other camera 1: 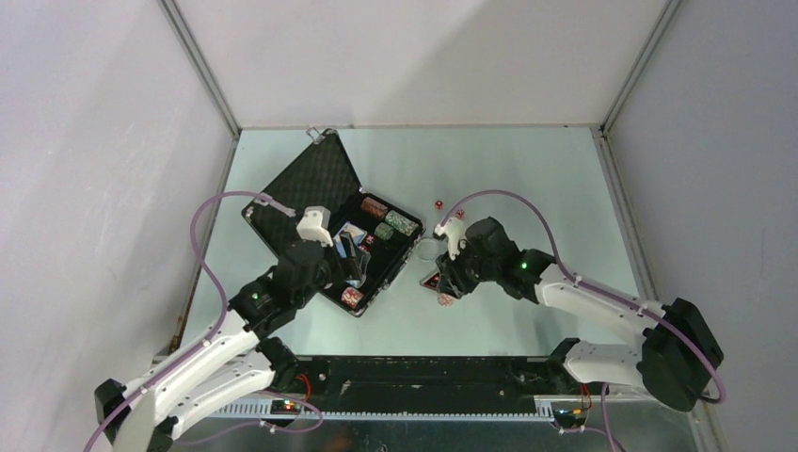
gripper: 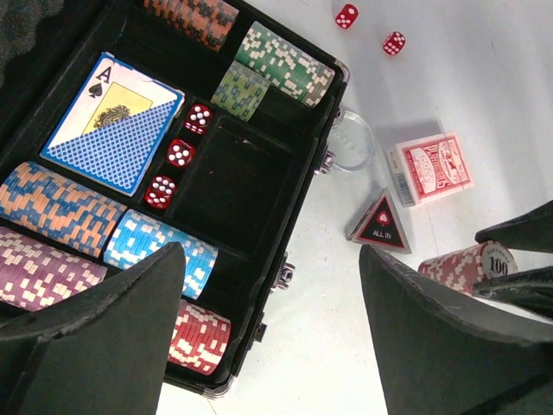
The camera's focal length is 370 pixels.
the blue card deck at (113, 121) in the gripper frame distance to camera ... 26.5 cm
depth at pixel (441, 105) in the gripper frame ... 43.9 cm
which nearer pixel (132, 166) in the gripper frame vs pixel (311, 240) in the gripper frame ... pixel (132, 166) in the gripper frame
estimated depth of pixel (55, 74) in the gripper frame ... 24.6 cm
